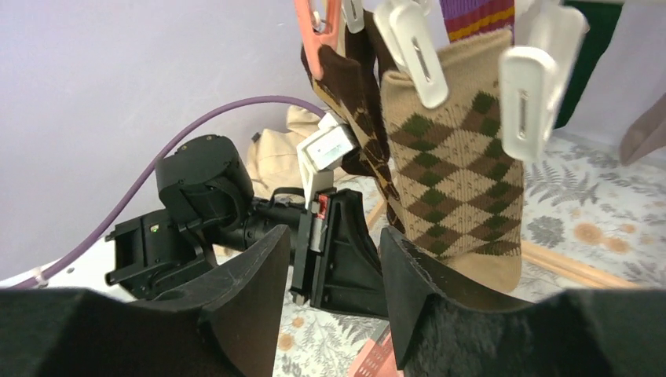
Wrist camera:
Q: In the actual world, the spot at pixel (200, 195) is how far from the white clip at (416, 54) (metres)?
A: 0.198 meters
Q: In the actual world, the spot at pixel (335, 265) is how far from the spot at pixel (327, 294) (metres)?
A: 0.027 meters
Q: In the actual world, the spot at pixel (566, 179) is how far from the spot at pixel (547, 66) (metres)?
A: 0.627 meters
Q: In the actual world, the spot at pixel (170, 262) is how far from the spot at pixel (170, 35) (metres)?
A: 0.463 meters
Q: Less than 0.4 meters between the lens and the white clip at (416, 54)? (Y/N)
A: Y
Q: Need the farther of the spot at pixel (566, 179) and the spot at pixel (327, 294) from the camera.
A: The spot at pixel (566, 179)
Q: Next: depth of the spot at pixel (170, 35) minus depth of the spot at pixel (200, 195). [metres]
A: 0.312 meters
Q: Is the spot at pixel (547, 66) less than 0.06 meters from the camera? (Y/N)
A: N
